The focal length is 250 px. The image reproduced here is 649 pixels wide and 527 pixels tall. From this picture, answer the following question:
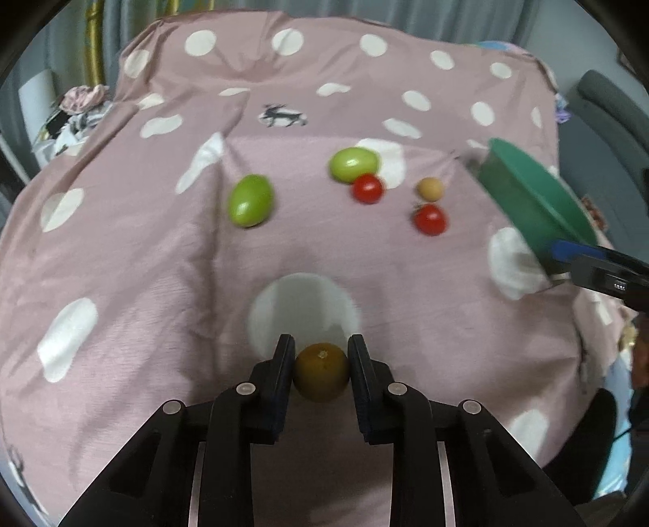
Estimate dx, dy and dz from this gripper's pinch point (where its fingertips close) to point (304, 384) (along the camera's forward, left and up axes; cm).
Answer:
(-2.9, 0.7, -1.2)

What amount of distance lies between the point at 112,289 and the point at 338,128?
0.33m

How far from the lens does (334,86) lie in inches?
16.15

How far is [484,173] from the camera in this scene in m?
0.24

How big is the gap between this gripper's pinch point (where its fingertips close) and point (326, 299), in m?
0.04

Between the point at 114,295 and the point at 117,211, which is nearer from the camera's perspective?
the point at 114,295

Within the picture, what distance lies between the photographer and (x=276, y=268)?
16.7 cm

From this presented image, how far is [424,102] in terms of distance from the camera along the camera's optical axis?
44.5 cm

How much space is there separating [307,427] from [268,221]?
0.15m

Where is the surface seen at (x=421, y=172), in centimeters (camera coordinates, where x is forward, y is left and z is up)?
(25.9, -11.6, 12.3)

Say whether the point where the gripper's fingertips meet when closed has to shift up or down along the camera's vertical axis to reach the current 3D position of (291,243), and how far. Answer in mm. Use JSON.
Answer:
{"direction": "up", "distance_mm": 59}

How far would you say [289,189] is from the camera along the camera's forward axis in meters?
0.22

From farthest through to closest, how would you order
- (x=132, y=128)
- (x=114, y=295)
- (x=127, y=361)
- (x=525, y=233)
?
1. (x=132, y=128)
2. (x=525, y=233)
3. (x=114, y=295)
4. (x=127, y=361)

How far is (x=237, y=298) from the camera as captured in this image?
0.15 metres

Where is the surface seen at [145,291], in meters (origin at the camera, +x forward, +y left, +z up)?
(0.109, 0.094, -0.008)

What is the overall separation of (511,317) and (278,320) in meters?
0.19

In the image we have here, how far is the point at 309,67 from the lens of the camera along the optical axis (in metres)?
0.40

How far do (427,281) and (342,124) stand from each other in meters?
0.27

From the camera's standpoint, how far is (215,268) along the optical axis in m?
0.15

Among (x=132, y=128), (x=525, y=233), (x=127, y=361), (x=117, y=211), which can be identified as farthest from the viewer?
(x=132, y=128)

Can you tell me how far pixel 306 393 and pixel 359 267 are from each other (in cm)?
10.2

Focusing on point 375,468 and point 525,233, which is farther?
point 525,233

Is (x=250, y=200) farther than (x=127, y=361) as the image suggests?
Yes

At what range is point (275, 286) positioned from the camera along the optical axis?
15.9 cm

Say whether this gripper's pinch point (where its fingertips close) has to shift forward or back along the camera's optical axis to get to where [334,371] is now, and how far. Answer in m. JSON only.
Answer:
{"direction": "back", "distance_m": 0.029}

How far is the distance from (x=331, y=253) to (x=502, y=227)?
0.575ft

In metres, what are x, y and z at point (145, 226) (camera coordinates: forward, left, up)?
(0.168, 0.148, 0.043)
